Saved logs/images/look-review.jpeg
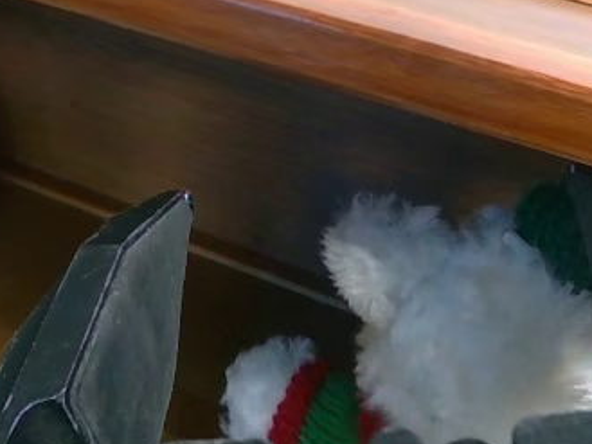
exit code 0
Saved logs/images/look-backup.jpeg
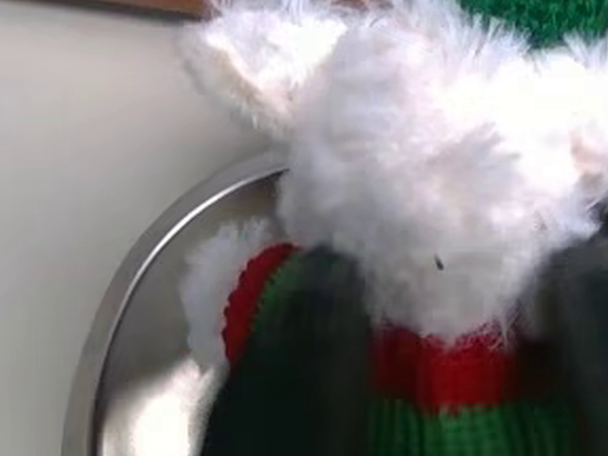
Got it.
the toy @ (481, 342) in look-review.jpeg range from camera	15.0 cm
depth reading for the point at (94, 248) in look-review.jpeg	9.1 cm
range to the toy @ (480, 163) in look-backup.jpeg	9.2 cm
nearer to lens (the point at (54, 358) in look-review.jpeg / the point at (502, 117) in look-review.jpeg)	the point at (54, 358) in look-review.jpeg
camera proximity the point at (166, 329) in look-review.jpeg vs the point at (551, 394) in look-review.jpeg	the point at (166, 329) in look-review.jpeg
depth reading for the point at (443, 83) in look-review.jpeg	10.6 cm
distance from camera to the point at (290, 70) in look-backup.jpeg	10.5 cm
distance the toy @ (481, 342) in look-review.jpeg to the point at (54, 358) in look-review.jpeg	9.9 cm
